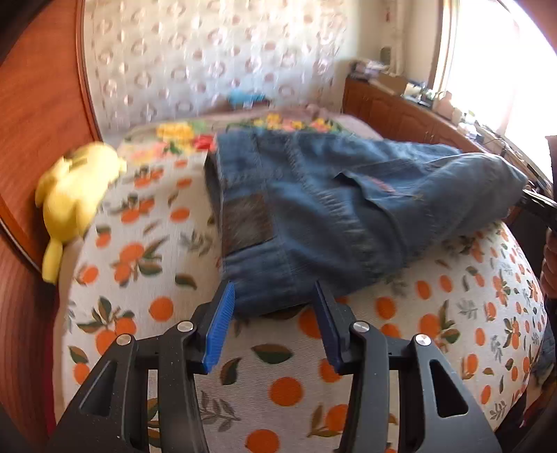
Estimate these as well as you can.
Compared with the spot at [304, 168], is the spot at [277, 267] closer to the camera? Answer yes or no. Yes.
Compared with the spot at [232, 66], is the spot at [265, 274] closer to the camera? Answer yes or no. Yes.
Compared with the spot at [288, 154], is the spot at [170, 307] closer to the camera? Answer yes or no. Yes.
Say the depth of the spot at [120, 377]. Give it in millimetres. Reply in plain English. It's roughly 45 millimetres from the lens.
